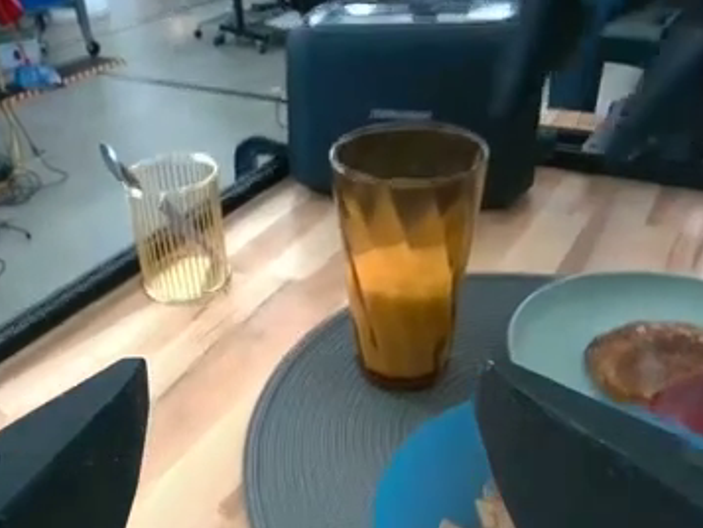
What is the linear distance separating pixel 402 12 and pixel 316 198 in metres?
0.202

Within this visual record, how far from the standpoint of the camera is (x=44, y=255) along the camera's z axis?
2.308 metres

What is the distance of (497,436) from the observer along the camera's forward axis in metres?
0.102

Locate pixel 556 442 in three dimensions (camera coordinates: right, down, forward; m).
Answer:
(0.026, 0.023, 0.087)

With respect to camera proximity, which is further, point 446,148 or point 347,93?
point 347,93

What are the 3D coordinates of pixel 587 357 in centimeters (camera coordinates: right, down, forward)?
(15.3, 6.2, 44.5)

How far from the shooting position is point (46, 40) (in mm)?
4870

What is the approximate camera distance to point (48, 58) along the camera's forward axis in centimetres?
461.5

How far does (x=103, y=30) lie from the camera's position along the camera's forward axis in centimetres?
538.4

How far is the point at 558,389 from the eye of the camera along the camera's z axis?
96 millimetres

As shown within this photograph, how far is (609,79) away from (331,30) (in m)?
0.661

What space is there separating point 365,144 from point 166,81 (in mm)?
4177

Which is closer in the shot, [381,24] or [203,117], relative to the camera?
[381,24]

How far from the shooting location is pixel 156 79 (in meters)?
4.229

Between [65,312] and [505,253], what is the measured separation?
1.276 feet

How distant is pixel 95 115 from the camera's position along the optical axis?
145.53 inches

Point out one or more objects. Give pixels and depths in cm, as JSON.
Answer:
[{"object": "orange drink", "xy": [408, 255], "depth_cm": 37.7}]
